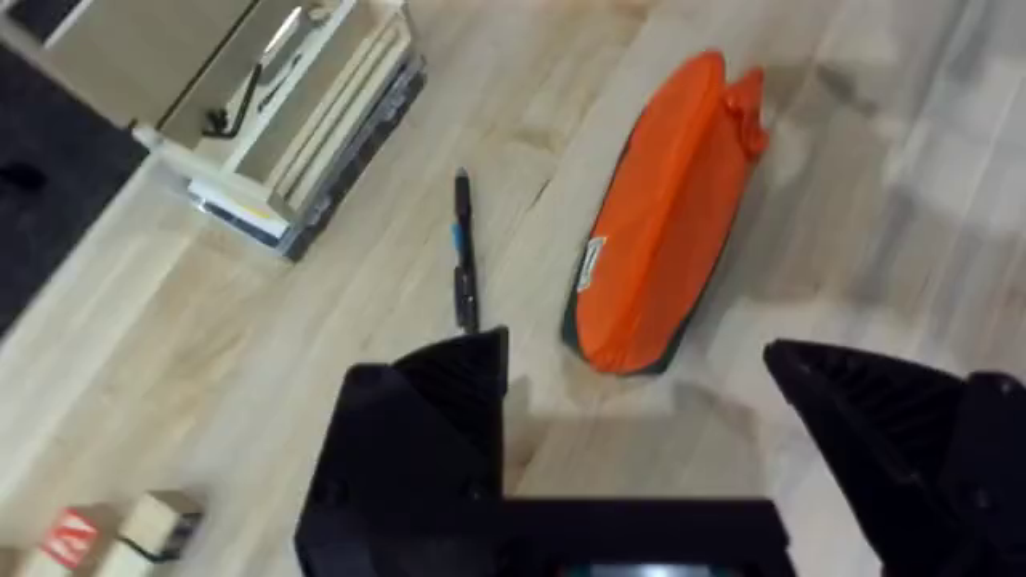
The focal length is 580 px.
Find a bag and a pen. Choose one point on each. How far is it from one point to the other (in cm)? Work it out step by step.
Bag: at (666, 217), depth ≈ 32.7 cm
Pen: at (465, 249), depth ≈ 42.7 cm
Difference across the image ≈ 12.0 cm
Depth difference = 42.7 - 32.7 = 10.0 cm
Total distance = sqrt(difference across the image^2 + depth difference^2) = sqrt(12.0^2 + 10.0^2) = 15.6 cm
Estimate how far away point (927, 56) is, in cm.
42.5
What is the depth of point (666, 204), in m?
0.325
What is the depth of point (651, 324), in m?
0.348
